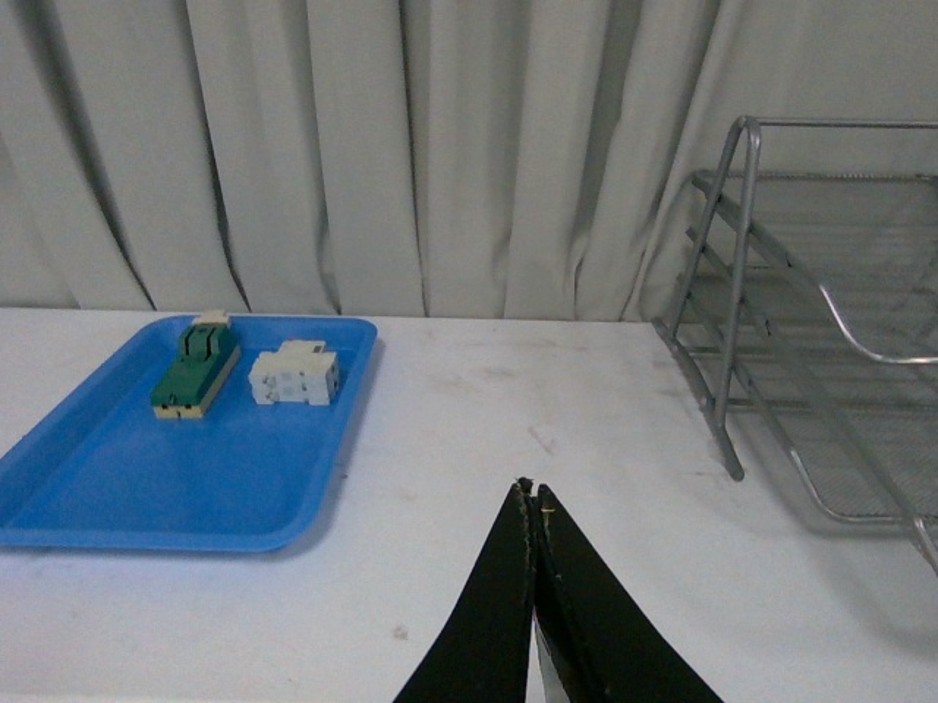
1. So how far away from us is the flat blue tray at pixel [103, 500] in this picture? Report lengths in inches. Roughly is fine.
It's roughly 18 in from the lens.
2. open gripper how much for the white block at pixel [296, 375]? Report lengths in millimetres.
About 81 mm.
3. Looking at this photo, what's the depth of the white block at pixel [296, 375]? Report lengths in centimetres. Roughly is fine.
54 cm.
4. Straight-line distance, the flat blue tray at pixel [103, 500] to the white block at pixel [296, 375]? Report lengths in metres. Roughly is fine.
That's roughly 0.18 m.
